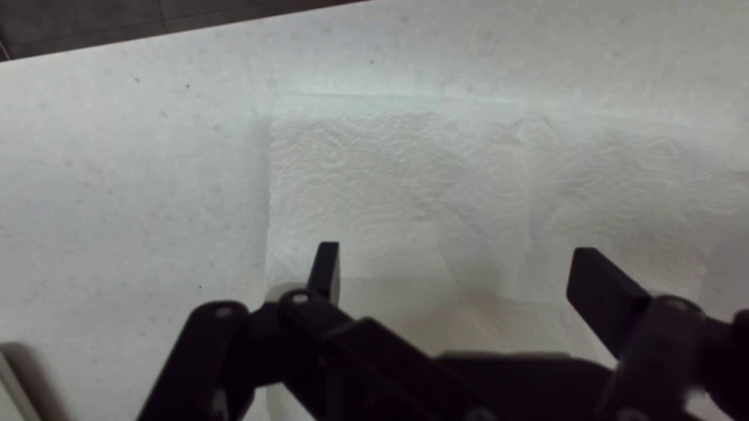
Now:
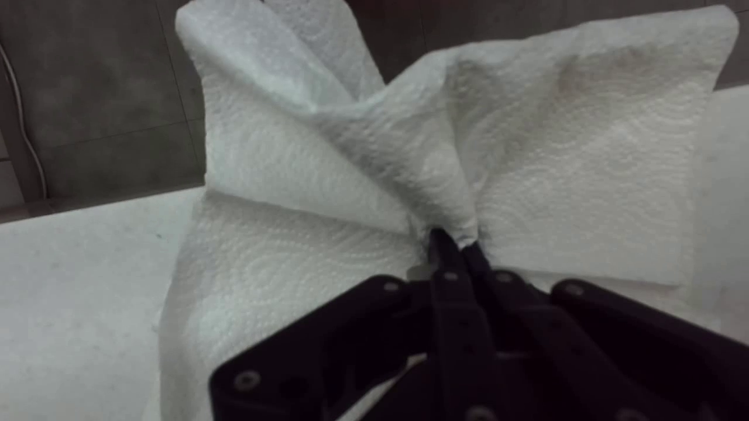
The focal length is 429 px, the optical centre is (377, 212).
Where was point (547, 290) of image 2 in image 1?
moved
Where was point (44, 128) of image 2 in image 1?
[12, 21]
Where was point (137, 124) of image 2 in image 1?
[112, 21]
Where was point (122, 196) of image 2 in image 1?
hidden
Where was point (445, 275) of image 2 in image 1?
on the gripper
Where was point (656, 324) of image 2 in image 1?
on the gripper
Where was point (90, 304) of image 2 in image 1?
[78, 143]
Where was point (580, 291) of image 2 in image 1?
on the gripper
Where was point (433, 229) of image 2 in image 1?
moved
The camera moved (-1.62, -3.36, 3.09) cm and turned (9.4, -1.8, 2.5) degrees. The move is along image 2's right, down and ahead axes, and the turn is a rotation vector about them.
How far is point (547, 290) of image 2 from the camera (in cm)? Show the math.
In image 1: it moved, so can't triangulate
Depth ≈ 16.0 cm
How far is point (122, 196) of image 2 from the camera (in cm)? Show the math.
In image 1: hidden, so can't triangulate
Depth ≈ 111.8 cm
